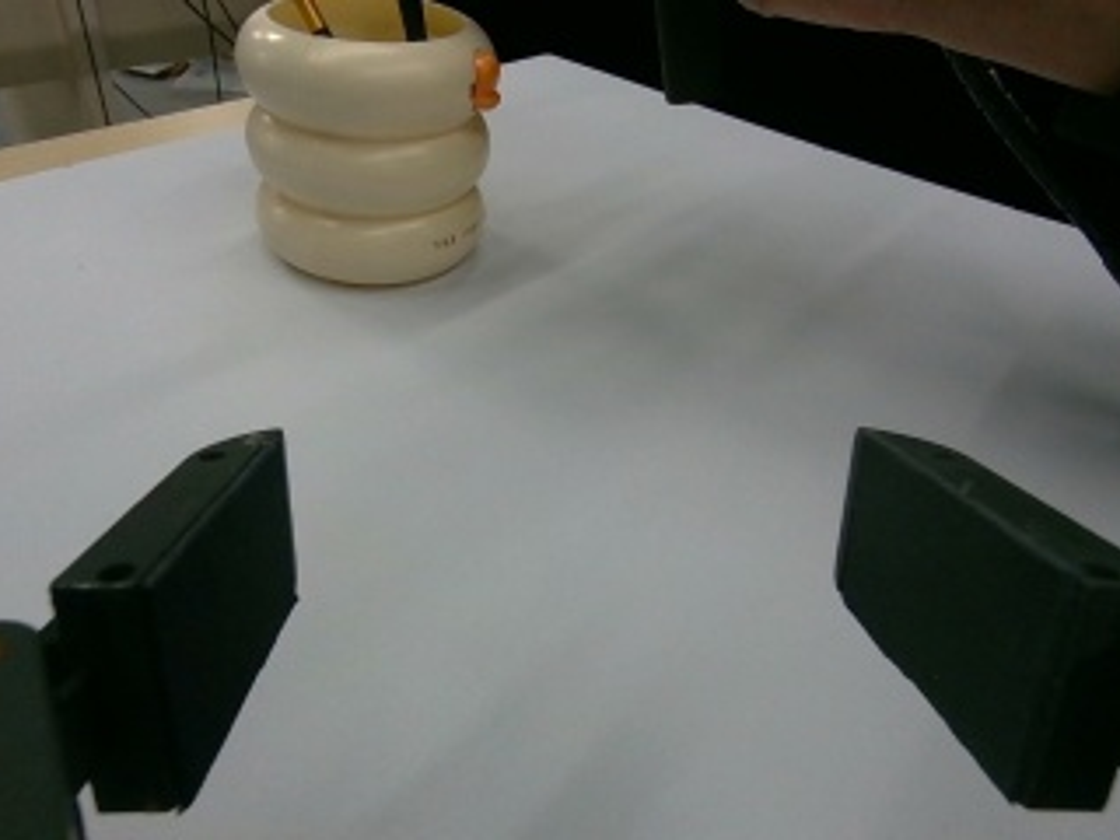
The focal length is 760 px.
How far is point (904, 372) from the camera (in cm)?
32.3
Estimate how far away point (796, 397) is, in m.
0.302
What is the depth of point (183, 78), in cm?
180.1
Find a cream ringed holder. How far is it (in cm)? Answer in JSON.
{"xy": [369, 180], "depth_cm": 29.3}
